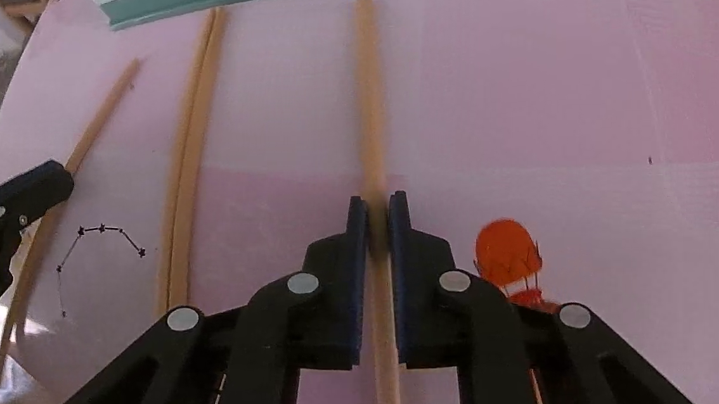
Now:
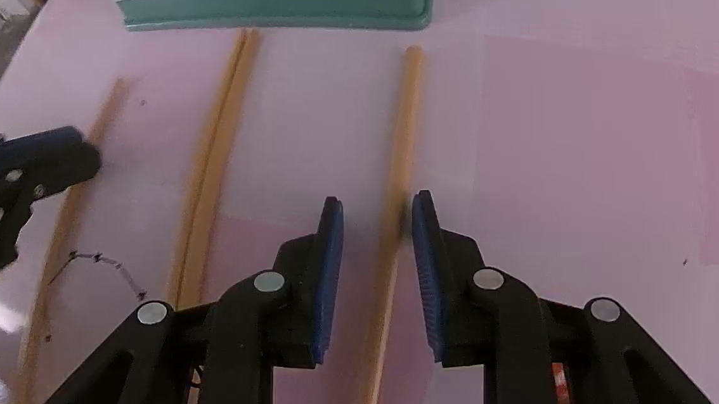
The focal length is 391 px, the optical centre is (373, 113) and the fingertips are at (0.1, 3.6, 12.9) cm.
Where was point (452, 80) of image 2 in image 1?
[398, 22]
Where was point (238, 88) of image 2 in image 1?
[210, 67]
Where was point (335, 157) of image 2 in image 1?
[296, 107]
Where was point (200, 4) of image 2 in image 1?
out of view
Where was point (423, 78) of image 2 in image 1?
[374, 25]
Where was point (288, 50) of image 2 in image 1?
[252, 21]
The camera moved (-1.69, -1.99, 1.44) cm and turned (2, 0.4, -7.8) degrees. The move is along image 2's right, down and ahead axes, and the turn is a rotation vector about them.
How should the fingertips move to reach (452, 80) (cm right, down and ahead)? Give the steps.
Match in image 1: (398, 22)
Lens distortion: small
Corrected for the turn = (398, 22) rotated by (-2, -0.4, 7.8) degrees = (406, 40)
Disparity in x = 406 - 452 = -46 px
Pixels from centre = 406 - 373 = 33 px
Depth = (focal length * move right - pixels from centre * move ahead) / disparity = (391 * (-1.69) - 33 * 1.44) / (-46) = (-660.79 - 47.52) / (-46) = -708.31 / (-46) = 15.4 cm
Right of the camera = (x - centre x) * depth / focal length = (452 - 373) * 15.4 / 391 = 3.1 cm
Down from the camera = (y - centre y) * depth / focal length = (80 - 113) * 15.4 / 391 = -1.3 cm
From the fingertips = (right, down, depth) - fingertips = (3.1, -1.3, 15.4) - (0.1, 3.6, 12.9) = (3.0, -4.9, 2.5) cm
Would closing now pinch that exact spot? no
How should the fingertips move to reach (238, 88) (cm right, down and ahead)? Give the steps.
Match in image 1: (210, 67)
Lens distortion: too large to triangulate
Depth: about 16.4 cm
Right of the camera: about -5.9 cm
Down from the camera: about -1.1 cm
From the fingertips = (right, down, depth) - fingertips = (-5.9, -1.1, 16.4) - (0.1, 3.6, 12.9) = (-6.0, -4.7, 3.5) cm
Would closing now pinch that exact spot? no
